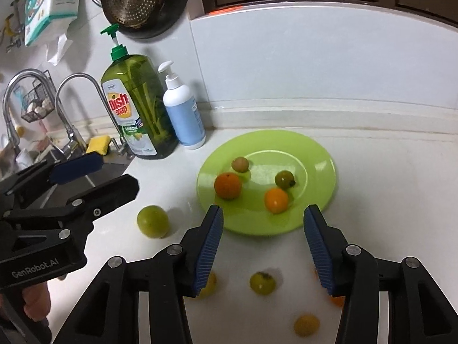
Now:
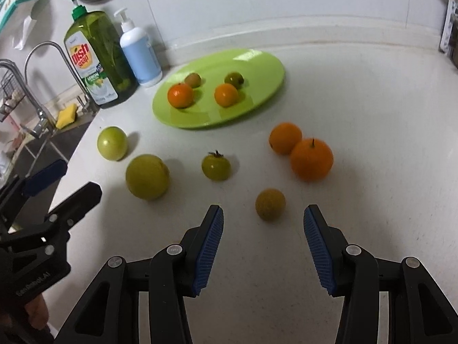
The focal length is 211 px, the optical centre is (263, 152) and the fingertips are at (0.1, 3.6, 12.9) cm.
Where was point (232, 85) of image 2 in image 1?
[283, 191]
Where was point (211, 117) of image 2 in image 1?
[259, 222]
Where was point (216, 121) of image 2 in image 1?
[264, 231]
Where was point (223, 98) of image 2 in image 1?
[274, 206]
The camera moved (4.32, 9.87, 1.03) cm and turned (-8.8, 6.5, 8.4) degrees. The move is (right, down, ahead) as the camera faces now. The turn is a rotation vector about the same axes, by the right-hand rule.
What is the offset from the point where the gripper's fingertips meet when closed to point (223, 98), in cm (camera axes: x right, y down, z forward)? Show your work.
Same point in image 1: (274, 206)
Lens distortion: small
With the camera's turn undone = (274, 206) rotated by (8.8, -6.5, -8.4) degrees = (255, 172)
Shift in y = 172 - 98 = 74 px
Pixels from centre = 172 - 152 = 20 px
Depth = (focal length * move down - pixels from centre * move ahead) / shift = (211 * 9.87 - 20 * 1.03) / 74 = (2082.57 - 20.6) / 74 = 2061.97 / 74 = 27.9 cm
Right of the camera ~ -5.4 cm
Down from the camera ~ -7.4 cm
Offset = (right, down, depth) - fingertips = (-5.4, -7.4, 27.9) - (0.1, 3.6, 12.9) = (-5.5, -11.0, 15.0) cm
Between the fingers? no
